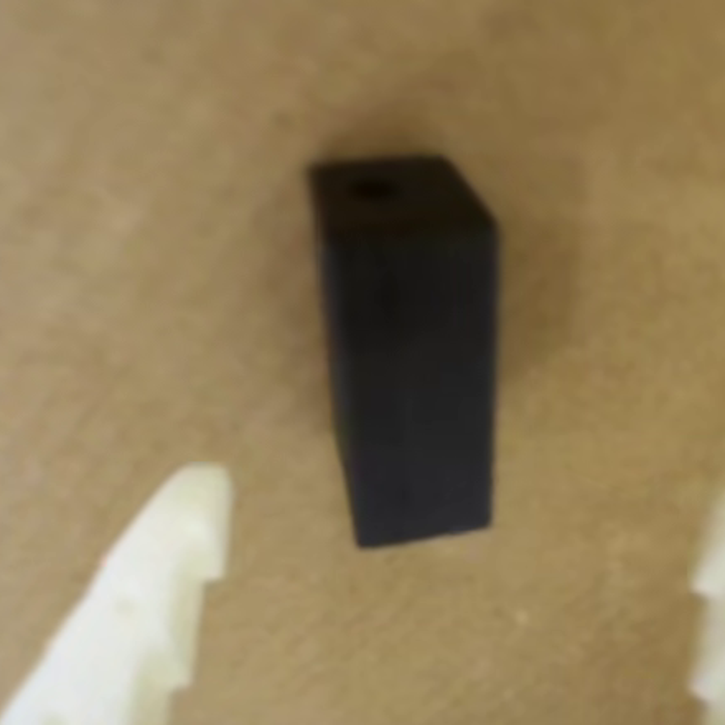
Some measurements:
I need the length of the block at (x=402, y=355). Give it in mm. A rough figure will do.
43 mm

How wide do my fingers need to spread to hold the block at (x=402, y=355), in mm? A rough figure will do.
17 mm

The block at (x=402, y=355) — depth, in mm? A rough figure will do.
144 mm

